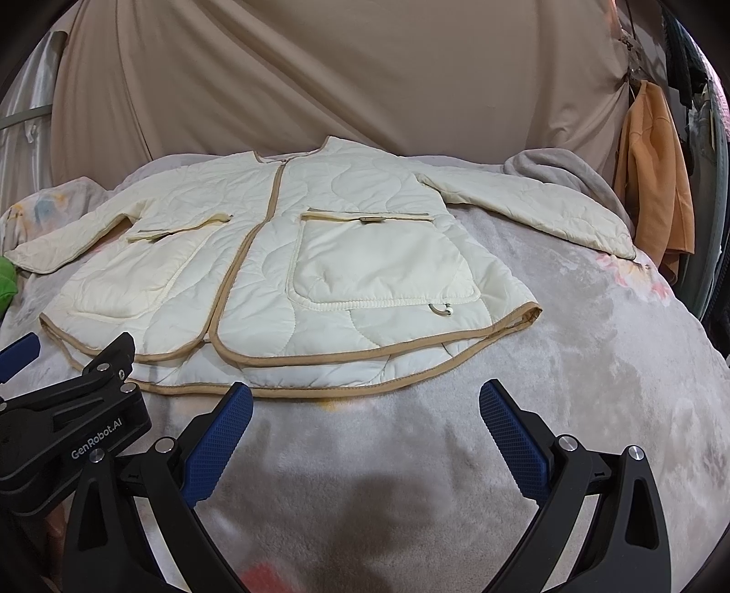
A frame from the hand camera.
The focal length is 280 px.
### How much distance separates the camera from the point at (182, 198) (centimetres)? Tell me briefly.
Approximately 38.6 cm.

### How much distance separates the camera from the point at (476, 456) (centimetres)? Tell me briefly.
Approximately 12.3 cm.

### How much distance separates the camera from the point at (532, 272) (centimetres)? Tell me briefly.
Approximately 28.0 cm.

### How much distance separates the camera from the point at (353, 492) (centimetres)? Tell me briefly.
Approximately 11.1 cm.

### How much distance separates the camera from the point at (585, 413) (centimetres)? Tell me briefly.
Approximately 13.0 cm.

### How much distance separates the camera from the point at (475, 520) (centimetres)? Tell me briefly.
Approximately 9.5 cm.

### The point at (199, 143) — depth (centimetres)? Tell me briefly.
Approximately 52.7 cm.

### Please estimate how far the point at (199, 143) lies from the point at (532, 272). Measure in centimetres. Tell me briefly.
About 75.1 cm apart.

